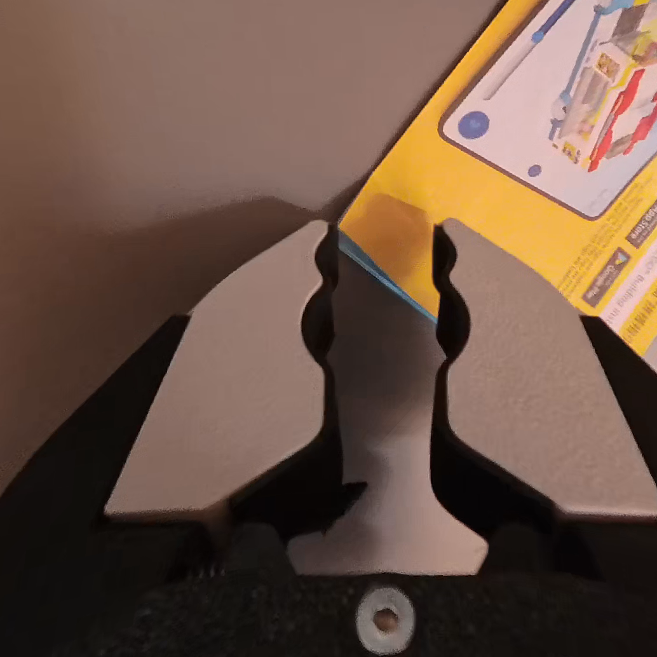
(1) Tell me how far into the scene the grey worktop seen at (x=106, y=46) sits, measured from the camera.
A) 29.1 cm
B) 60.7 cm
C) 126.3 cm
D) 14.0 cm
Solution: D
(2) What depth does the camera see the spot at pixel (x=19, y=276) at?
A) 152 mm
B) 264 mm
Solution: A
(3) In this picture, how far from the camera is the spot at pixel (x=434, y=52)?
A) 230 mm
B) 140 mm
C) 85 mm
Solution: B
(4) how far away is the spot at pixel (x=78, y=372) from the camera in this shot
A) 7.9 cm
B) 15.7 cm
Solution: B
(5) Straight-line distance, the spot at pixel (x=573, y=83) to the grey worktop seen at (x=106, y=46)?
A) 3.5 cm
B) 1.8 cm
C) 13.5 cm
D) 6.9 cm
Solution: C
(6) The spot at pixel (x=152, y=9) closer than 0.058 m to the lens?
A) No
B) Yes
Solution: A
